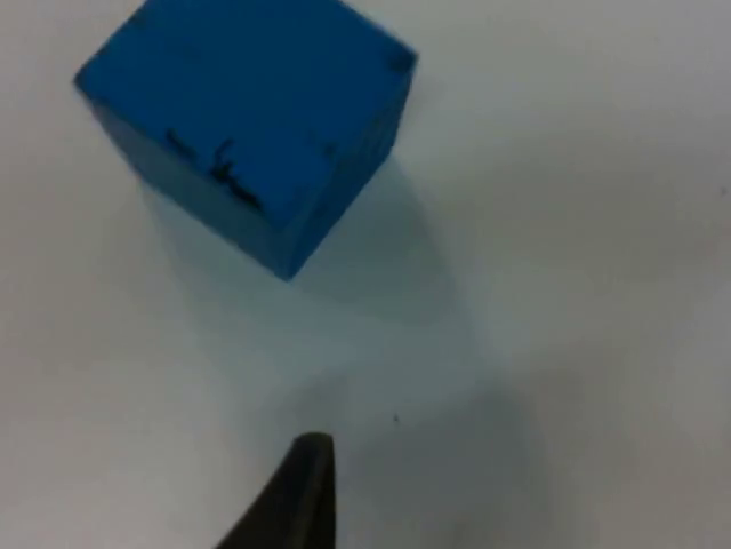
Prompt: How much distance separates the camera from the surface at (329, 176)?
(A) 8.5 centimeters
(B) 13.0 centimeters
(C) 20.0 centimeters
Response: (B) 13.0 centimeters

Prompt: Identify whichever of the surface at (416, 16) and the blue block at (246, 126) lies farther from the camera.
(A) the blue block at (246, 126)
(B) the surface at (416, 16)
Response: (B) the surface at (416, 16)

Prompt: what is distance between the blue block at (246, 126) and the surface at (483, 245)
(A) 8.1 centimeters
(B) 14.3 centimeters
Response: (A) 8.1 centimeters

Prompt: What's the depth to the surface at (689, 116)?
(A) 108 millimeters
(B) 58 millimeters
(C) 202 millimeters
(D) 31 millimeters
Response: (C) 202 millimeters

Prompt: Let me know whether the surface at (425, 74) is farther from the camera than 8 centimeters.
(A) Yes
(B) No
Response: (A) Yes

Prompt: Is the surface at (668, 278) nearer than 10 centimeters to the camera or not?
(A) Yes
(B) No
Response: (B) No

